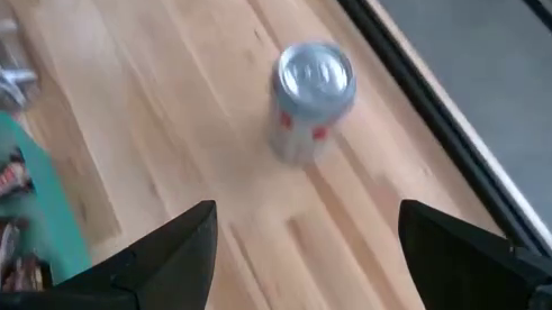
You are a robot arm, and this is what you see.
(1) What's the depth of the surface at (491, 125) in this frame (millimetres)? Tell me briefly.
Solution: The surface at (491, 125) sits 1348 millimetres from the camera.
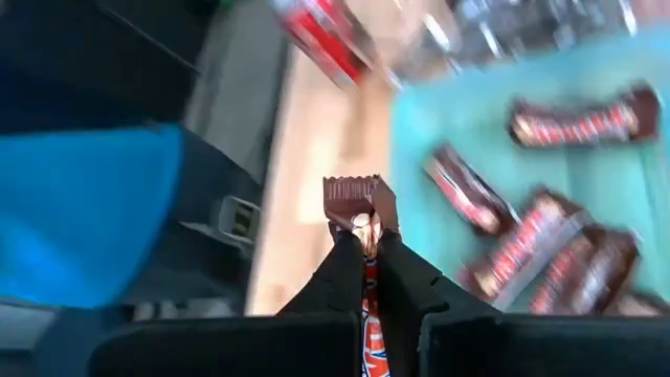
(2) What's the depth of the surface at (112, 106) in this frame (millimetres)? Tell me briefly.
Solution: The surface at (112, 106) sits 1856 millimetres from the camera.
